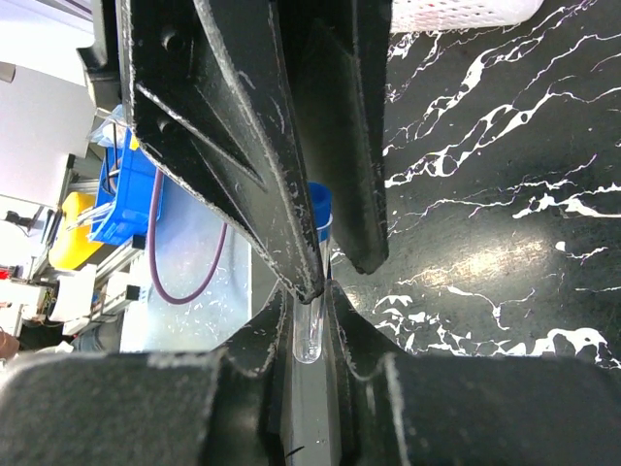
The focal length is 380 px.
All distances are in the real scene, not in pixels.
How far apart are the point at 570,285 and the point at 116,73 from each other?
10.07 inches

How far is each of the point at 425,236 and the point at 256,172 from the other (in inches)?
9.12

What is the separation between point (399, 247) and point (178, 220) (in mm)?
483

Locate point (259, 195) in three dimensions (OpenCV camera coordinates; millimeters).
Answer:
(-15, -12, 107)

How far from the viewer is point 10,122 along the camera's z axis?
6.184 ft

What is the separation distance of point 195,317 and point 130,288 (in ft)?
0.87

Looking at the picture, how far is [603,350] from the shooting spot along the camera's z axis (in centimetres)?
20.9

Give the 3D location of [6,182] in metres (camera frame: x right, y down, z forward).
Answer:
(-1.549, -0.277, 1.888)

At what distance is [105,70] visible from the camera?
0.12 meters

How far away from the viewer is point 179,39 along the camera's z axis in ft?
0.34

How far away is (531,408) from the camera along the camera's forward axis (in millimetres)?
31

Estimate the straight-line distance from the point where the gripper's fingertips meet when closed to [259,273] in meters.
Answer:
0.32

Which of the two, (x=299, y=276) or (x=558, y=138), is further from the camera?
(x=558, y=138)

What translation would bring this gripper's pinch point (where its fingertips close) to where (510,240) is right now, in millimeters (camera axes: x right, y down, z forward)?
(136, -17, 109)

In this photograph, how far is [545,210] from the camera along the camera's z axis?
0.25m

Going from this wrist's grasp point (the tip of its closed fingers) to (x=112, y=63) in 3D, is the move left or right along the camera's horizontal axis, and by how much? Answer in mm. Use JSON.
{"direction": "left", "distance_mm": 61}

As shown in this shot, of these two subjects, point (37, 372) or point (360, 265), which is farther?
point (360, 265)

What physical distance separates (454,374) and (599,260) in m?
0.24

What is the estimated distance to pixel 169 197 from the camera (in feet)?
2.44

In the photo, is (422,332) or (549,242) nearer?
(549,242)

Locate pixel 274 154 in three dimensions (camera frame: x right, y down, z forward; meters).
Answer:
(-0.010, -0.020, 0.094)

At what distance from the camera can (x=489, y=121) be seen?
11.39 inches

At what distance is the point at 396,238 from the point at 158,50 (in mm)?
258

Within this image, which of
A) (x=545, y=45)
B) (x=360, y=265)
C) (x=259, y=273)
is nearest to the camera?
(x=360, y=265)

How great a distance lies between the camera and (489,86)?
296 millimetres

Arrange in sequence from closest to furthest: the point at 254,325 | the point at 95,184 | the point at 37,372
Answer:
the point at 37,372
the point at 254,325
the point at 95,184

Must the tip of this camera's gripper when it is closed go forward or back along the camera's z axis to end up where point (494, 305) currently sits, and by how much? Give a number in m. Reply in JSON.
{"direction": "forward", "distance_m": 0.108}
